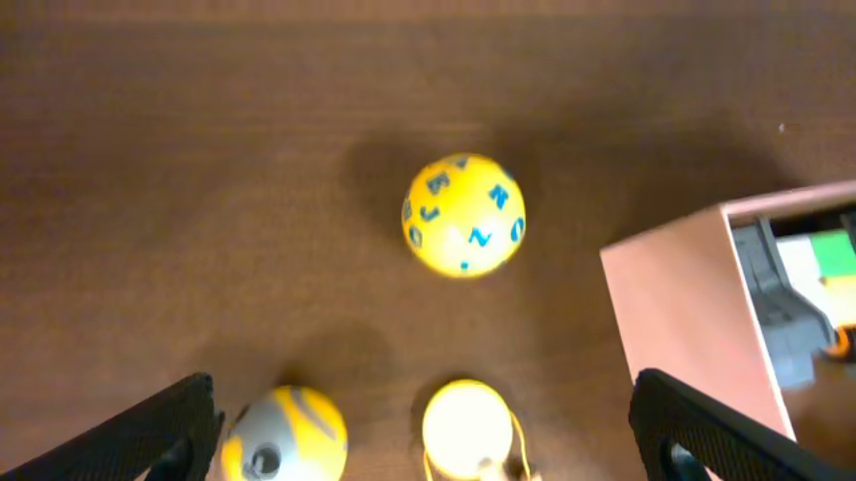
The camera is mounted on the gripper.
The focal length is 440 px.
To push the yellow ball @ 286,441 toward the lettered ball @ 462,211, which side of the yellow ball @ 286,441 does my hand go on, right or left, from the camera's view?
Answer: left
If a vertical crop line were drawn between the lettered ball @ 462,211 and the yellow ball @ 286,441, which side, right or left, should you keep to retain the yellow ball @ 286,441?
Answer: left
